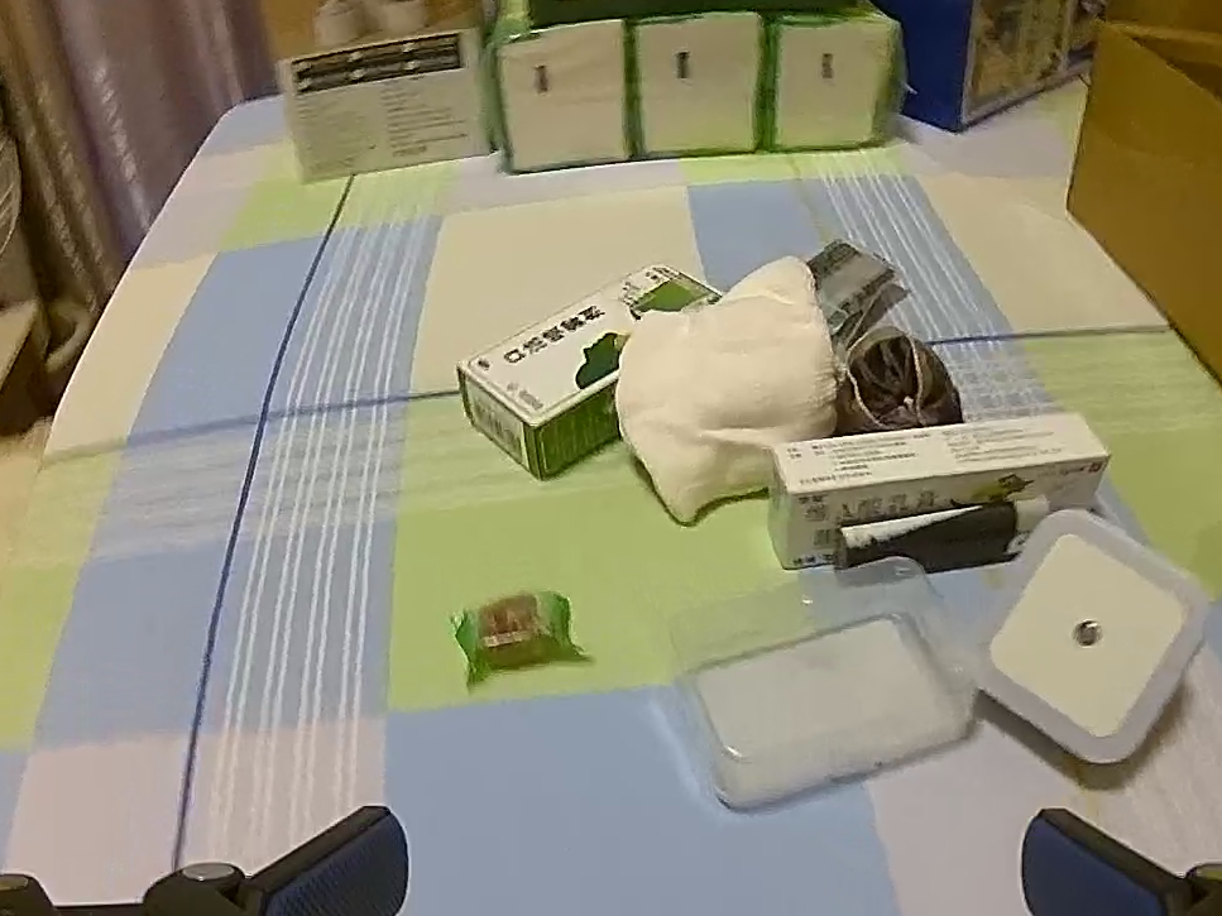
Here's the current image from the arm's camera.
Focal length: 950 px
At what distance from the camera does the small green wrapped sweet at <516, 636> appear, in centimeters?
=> 30.4 centimeters
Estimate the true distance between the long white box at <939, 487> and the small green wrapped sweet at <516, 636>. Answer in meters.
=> 0.154 meters
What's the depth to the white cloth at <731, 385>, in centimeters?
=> 34.4 centimeters
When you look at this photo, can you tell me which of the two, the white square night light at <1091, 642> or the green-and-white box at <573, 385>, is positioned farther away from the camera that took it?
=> the green-and-white box
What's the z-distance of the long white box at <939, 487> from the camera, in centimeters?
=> 32.5 centimeters
